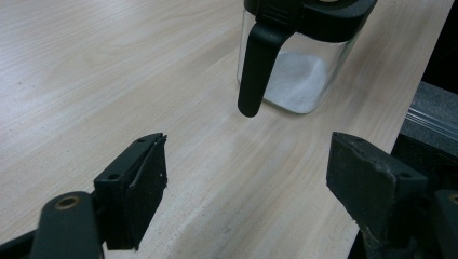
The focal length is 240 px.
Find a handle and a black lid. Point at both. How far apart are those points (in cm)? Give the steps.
Handle: pixel (268, 38), depth ≈ 12.2 cm
Black lid: pixel (326, 21), depth ≈ 12.2 cm
Gap in the image plane ≈ 3.2 cm
Depth gap = 12.2 - 12.2 = 0.0 cm
Distance = √(gap in the image plane² + depth gap²) = √(3.2² + 0.0²) = 3.2 cm
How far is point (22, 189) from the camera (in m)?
0.140
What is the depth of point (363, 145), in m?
0.084
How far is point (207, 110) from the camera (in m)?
0.187
